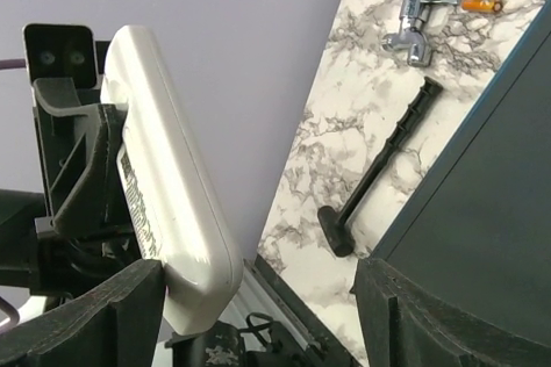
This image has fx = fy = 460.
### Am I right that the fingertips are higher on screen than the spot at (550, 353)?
Yes

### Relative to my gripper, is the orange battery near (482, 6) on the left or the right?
Right

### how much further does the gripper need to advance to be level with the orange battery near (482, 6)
12.2 in

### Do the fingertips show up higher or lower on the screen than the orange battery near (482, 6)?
Lower

